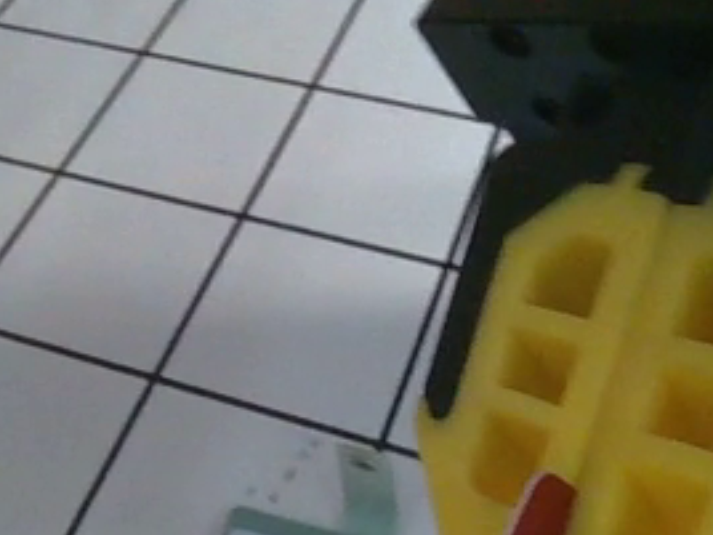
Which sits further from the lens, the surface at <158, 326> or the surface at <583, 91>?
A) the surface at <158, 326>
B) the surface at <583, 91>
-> A
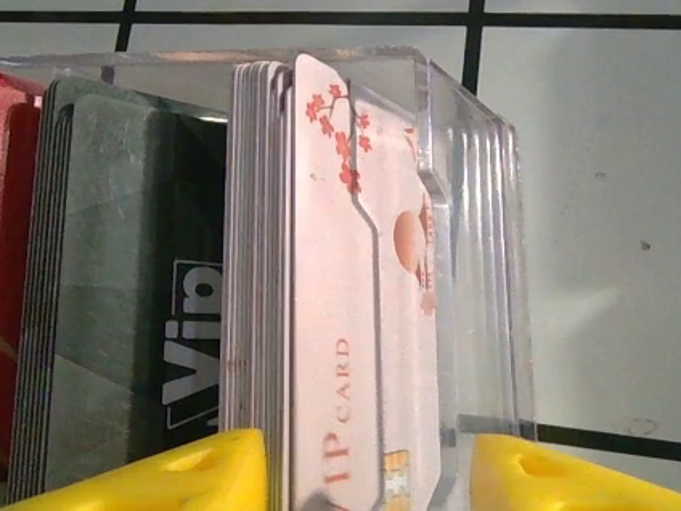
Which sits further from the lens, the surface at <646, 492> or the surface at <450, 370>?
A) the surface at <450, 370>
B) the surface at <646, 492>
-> A
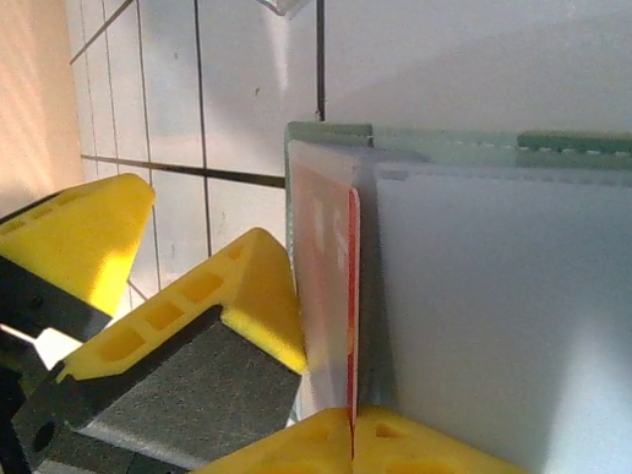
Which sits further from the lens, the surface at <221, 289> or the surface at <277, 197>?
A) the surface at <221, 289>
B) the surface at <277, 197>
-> B
